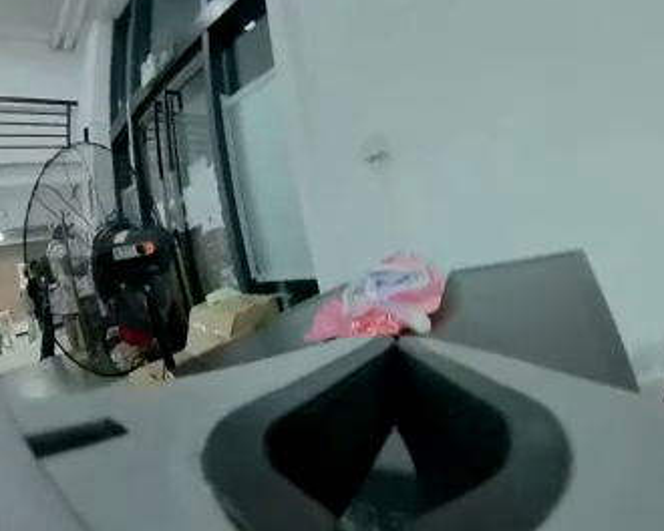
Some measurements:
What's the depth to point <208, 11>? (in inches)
69.6
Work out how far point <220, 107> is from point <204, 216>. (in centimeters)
83.9
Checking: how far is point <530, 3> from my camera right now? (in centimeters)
51.4
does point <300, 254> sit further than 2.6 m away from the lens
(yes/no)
no
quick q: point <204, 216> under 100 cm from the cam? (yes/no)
no
